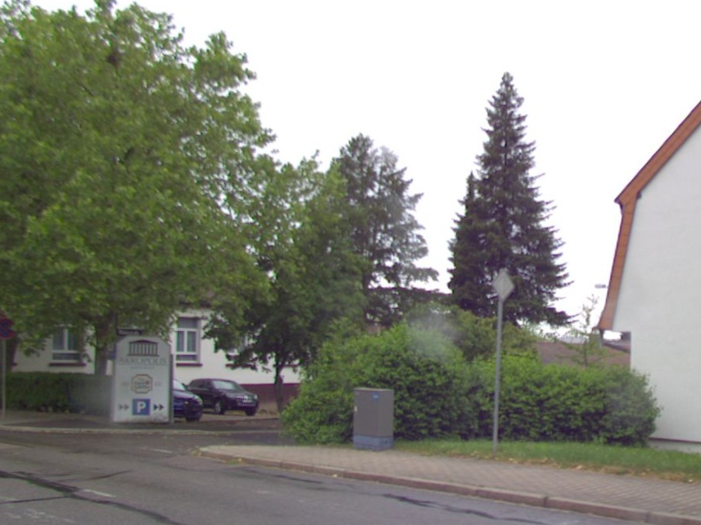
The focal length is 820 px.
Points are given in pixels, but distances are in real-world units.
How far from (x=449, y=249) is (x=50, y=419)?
2296 cm

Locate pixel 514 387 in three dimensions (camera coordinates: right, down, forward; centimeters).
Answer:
(356, 263, 1737)

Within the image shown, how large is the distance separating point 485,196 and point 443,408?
97.1ft

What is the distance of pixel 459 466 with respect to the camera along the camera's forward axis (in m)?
12.0

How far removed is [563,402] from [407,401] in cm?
362

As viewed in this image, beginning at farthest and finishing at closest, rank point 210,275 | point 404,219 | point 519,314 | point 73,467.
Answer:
point 404,219 > point 519,314 > point 210,275 > point 73,467

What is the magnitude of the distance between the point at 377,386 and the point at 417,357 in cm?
95

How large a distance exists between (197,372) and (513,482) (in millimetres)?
36699

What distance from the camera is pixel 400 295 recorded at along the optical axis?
53526 mm

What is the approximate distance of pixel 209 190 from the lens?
3028 centimetres

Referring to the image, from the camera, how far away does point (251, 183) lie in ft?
86.8

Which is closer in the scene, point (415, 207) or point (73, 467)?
point (73, 467)

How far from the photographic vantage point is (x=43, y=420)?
88.9ft

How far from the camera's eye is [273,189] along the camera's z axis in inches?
1030

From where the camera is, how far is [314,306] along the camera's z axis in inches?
1027

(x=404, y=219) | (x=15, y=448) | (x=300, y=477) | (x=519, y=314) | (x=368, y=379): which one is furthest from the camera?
(x=404, y=219)

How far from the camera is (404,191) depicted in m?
55.8

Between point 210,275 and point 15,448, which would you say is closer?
point 15,448

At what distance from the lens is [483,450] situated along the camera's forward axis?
44.2 ft

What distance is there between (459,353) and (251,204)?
13.7 m

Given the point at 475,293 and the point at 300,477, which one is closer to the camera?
the point at 300,477

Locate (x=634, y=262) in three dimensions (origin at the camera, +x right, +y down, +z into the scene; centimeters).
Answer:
(702, -7, 1955)

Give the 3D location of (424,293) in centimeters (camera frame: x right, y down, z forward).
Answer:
(489, 190, 5348)
